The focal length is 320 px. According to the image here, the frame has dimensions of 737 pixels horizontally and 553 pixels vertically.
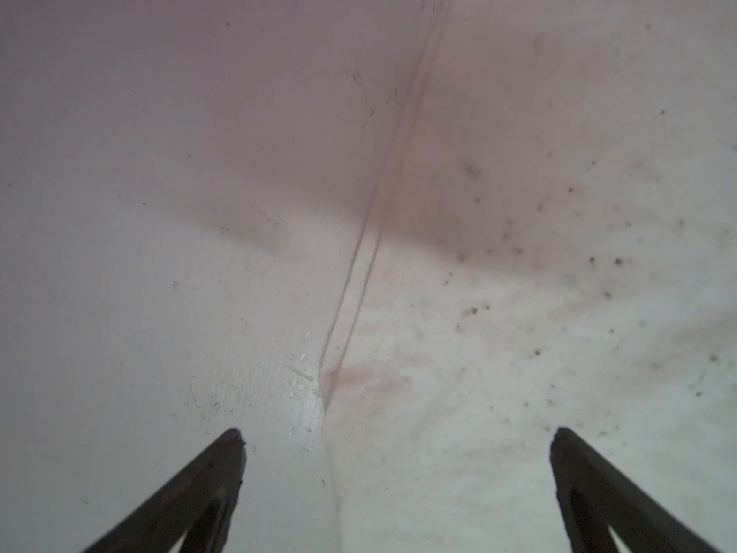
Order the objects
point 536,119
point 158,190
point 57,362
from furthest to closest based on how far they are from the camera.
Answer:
point 57,362 → point 158,190 → point 536,119

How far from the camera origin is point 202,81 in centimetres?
15.1

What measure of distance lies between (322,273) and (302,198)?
0.035 meters

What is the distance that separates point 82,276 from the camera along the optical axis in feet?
0.590

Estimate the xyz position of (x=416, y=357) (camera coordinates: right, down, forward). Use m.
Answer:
(0.025, 0.038, 0.156)

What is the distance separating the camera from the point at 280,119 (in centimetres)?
14.8

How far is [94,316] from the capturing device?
0.183m

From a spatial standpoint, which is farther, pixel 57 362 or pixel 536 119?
pixel 57 362

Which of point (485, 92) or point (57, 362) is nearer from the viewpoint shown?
point (485, 92)

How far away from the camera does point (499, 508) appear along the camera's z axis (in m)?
0.162

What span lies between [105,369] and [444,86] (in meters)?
0.223

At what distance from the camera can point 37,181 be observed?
174 millimetres

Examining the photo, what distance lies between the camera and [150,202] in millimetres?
166

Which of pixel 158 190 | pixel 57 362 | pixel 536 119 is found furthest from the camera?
pixel 57 362

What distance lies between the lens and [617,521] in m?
0.064

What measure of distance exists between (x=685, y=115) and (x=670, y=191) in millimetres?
29

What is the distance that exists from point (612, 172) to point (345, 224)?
4.75 inches

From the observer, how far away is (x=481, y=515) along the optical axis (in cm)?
16.4

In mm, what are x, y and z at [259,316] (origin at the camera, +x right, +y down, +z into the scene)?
(-55, 19, 167)

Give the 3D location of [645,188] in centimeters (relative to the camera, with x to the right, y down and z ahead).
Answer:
(12.0, -3.5, 12.5)

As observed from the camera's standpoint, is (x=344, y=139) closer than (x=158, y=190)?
Yes

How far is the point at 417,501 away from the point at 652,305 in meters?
0.148

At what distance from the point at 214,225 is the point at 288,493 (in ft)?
0.463
